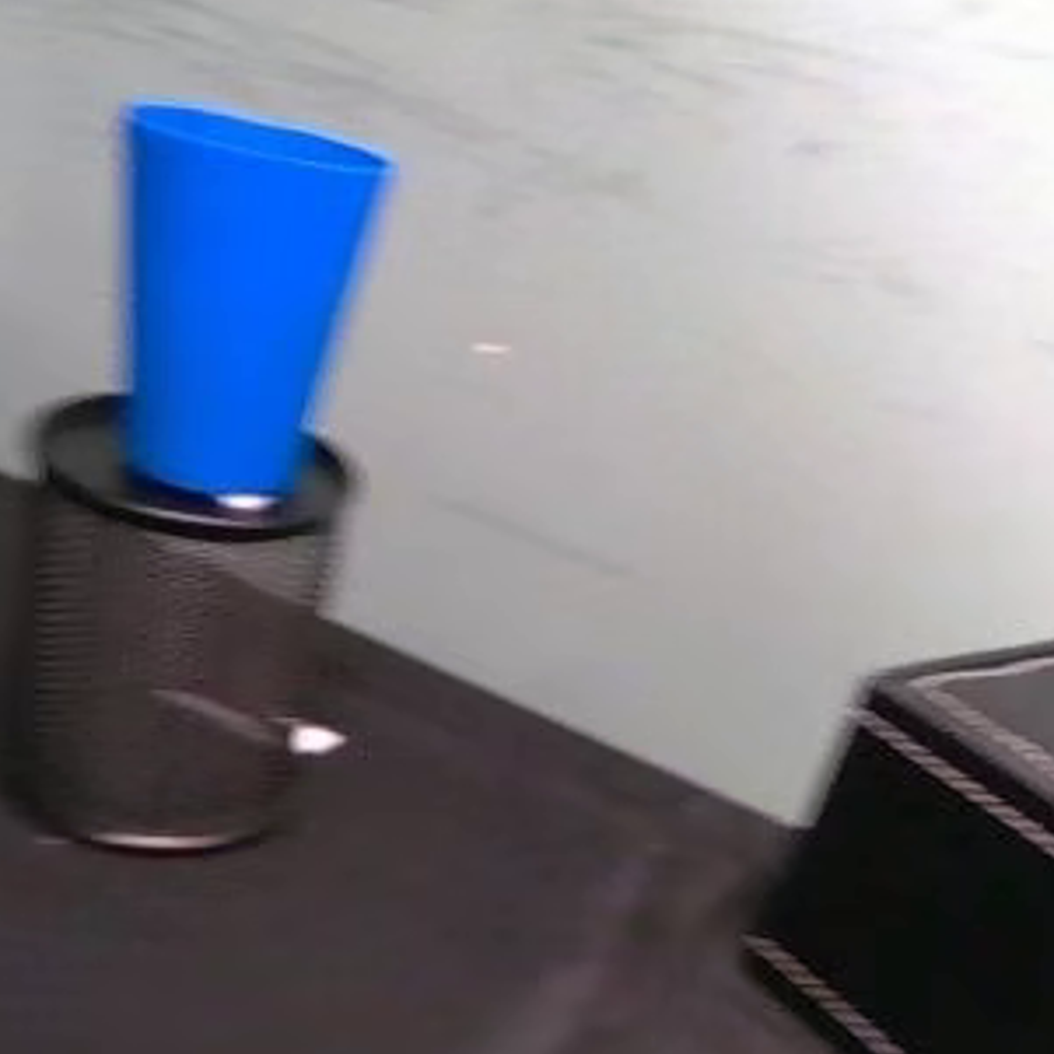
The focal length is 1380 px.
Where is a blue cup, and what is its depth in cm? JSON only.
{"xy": [253, 211], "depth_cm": 29.8}
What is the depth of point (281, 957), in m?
0.34
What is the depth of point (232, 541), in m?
0.32
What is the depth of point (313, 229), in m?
0.30
